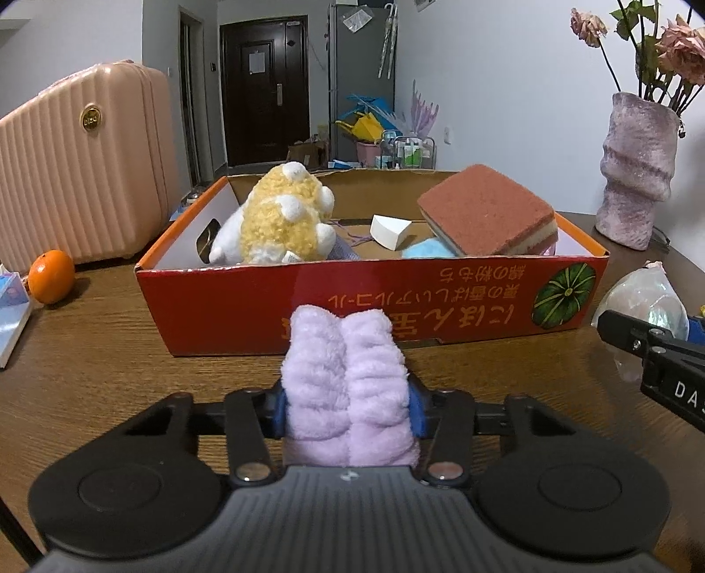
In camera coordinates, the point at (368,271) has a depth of 18.2 cm.
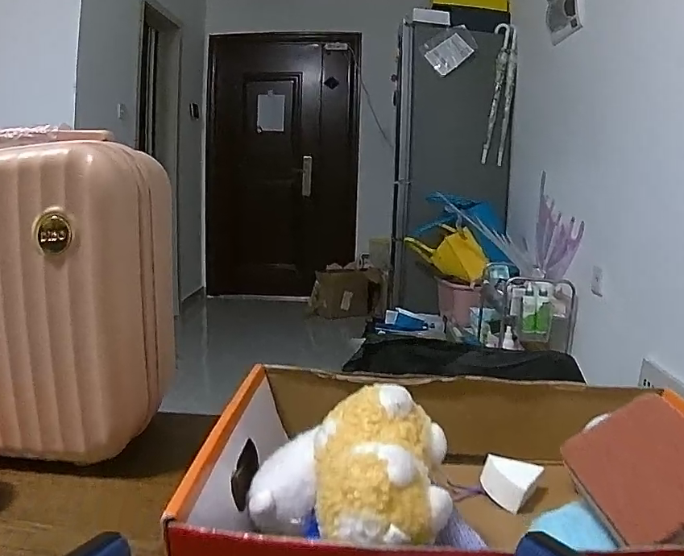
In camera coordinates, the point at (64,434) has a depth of 39.3 cm.
